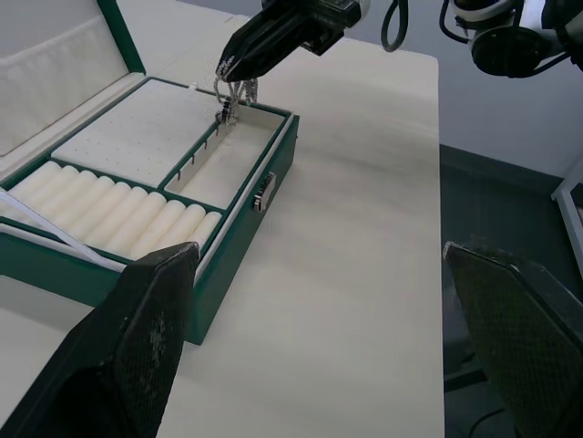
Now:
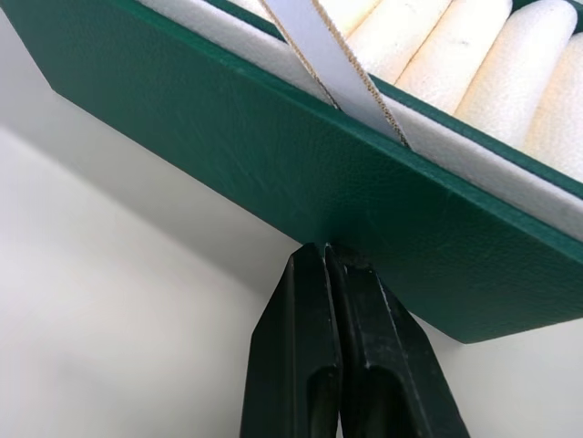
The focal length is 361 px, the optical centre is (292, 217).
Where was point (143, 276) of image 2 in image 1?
[50, 350]
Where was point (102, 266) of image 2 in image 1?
[30, 350]
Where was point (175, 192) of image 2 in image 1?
[66, 310]
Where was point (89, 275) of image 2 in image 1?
[23, 355]
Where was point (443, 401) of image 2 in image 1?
on the gripper
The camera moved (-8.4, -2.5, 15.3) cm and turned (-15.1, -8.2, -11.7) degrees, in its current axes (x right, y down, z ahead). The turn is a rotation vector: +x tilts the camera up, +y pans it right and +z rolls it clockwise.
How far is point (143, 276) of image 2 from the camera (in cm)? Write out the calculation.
Same point in image 1: (50, 350)
Lens distortion: small
Corrected for the turn = (50, 350) rotated by (15.1, 8.2, 11.7) degrees = (117, 204)
Shift in y = 204 - 276 = -72 px
Pixels from centre = 204 - 217 = -13 px
Depth = (focal length · move down - pixels from centre · move ahead) / shift = (361 · (-2.5) - (-13) · 15.3) / (-72) = (-902.5 - (-198.9)) / (-72) = -703.6 / (-72) = 9.8 cm
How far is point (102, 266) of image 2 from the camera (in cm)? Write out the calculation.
Same point in image 1: (30, 350)
Lens distortion: small
Corrected for the turn = (30, 350) rotated by (15.1, 8.2, 11.7) degrees = (101, 200)
Shift in y = 200 - 266 = -66 px
Pixels from centre = 200 - 217 = -17 px
Depth = (focal length · move down - pixels from centre · move ahead) / shift = (361 · (-2.5) - (-17) · 15.3) / (-66) = (-902.5 - (-260.1)) / (-66) = -642.4 / (-66) = 9.7 cm
